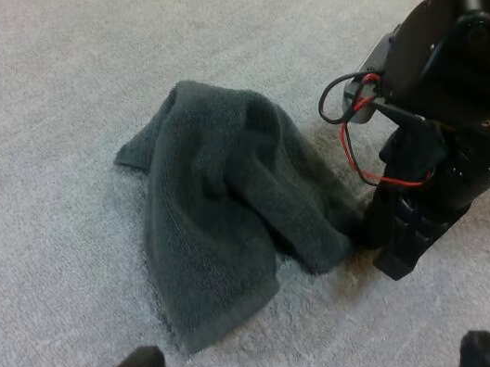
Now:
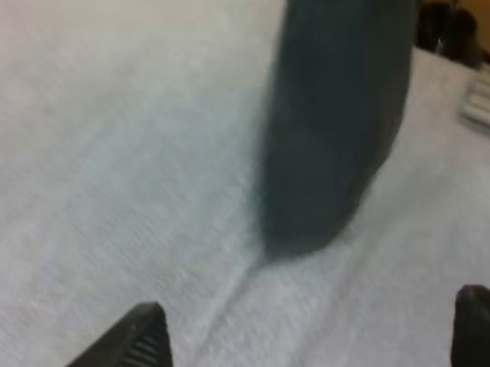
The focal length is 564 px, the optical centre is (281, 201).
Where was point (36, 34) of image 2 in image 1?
out of view
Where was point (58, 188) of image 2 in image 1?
[185, 61]
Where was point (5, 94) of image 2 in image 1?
out of view
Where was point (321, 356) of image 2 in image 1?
[404, 284]
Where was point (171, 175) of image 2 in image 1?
[293, 77]
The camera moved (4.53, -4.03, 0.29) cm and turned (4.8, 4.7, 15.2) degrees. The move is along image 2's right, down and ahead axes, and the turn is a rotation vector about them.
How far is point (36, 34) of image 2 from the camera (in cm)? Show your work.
In image 1: out of view, so can't triangulate
Estimated depth ≈ 62.7 cm
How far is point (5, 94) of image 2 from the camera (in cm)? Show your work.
In image 1: out of view, so can't triangulate
Estimated depth ≈ 57.1 cm
